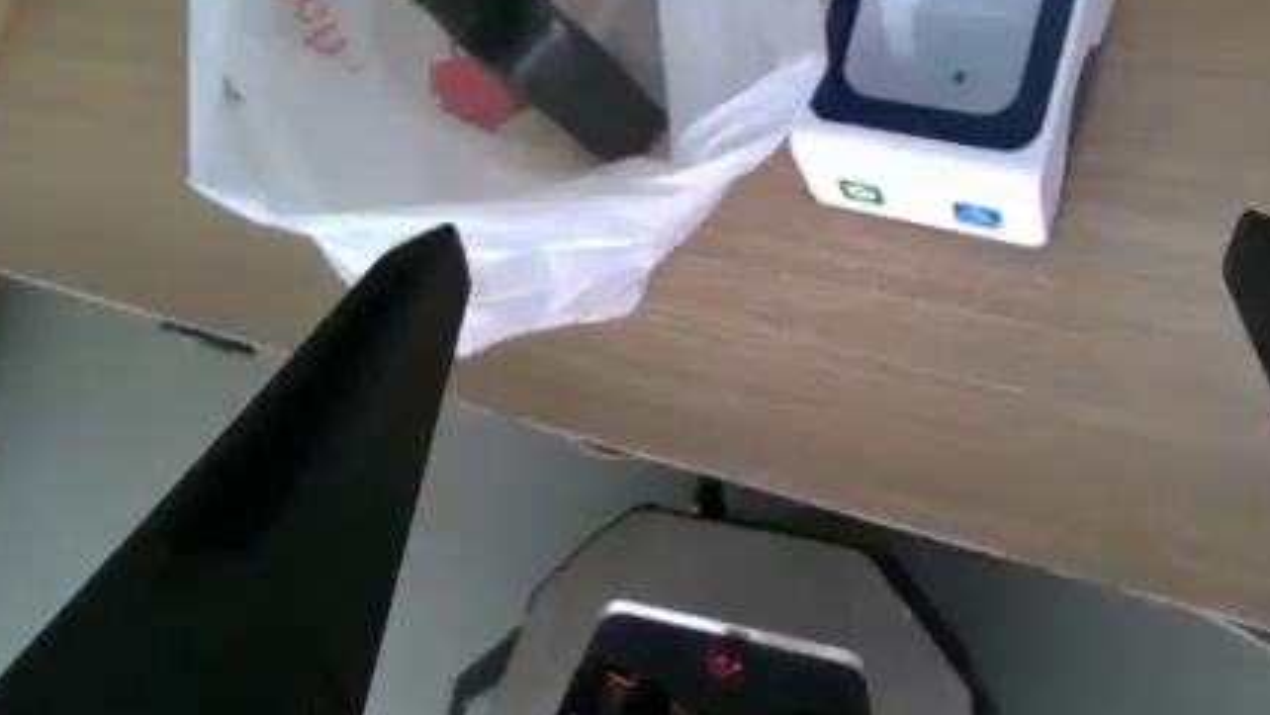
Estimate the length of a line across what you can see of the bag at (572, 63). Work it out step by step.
True span ≈ 19.9 cm
Edge pixels: (191, 63), (820, 63)
Span in pixels = 820 - 191 = 629 px
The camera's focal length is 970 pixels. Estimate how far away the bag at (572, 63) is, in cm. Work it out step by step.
Depth = focal length · true span / span in pixels = 970 · 19.9 / 629 = 30.7 cm
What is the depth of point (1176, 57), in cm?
37.6
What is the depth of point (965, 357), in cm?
37.1
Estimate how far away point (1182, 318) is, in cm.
35.2
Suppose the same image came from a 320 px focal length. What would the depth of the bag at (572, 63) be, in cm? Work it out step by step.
Depth = focal length · true span / span in pixels = 320 · 19.9 / 629 = 10.1 cm
